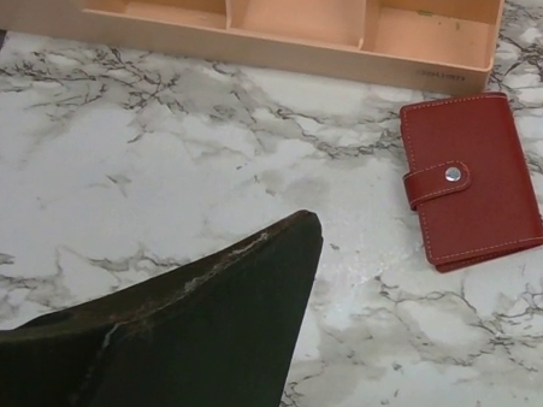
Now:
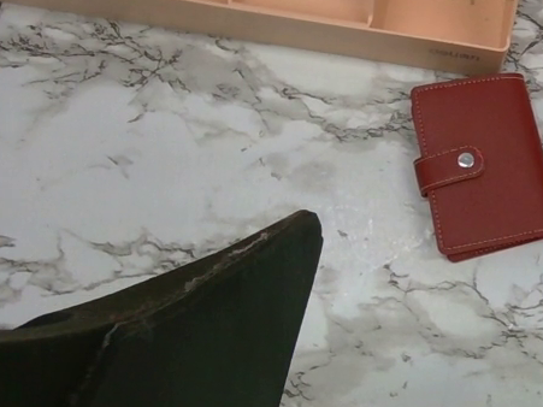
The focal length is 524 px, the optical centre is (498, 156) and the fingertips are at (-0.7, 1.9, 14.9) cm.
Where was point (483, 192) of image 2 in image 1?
[470, 204]
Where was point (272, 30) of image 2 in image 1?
[267, 54]
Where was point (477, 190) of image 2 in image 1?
[464, 202]
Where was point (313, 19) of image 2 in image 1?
[307, 43]
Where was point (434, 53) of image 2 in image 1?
[421, 74]
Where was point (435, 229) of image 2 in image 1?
[424, 240]
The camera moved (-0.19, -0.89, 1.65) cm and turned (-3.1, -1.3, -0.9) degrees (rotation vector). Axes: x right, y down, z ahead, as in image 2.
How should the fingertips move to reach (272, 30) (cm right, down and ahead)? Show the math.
Match in image 1: (267, 54)
Lens distortion: small
Corrected for the turn = (267, 54) rotated by (3.1, 1.3, 0.9) degrees = (280, 22)
Parallax in x = 280 − 272 = 8 px, too small to triangulate
Depth by eye ≈ 31.7 cm
Right of the camera = (x − centre x) × depth / focal length = (272 − 498) × 31.7 / 524 = -13.7 cm
Down from the camera = (y − centre y) × depth / focal length = (30 − 156) × 31.7 / 524 = -7.6 cm
From the fingertips = (right, down, depth) − fingertips = (-13.7, -7.6, 31.7) − (-0.7, 1.9, 14.9) = (-13.0, -9.5, 16.8) cm
Is that point where the fingertips would close? no
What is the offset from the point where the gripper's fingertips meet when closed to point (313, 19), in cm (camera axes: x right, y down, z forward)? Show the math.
Match in image 1: (307, 43)
Lens distortion: small
Corrected for the turn = (307, 43) rotated by (3.1, 1.3, 0.9) degrees = (320, 11)
Parallax in y = 11 − 19 = -8 px, too small to triangulate
Depth by eye ≈ 29.9 cm
Right of the camera = (x − centre x) × depth / focal length = (313 − 498) × 29.9 / 524 = -10.6 cm
Down from the camera = (y − centre y) × depth / focal length = (19 − 156) × 29.9 / 524 = -7.8 cm
From the fingertips = (right, down, depth) − fingertips = (-10.6, -7.8, 29.9) − (-0.7, 1.9, 14.9) = (-9.9, -9.7, 15.0) cm
Is that point where the fingertips would close? no
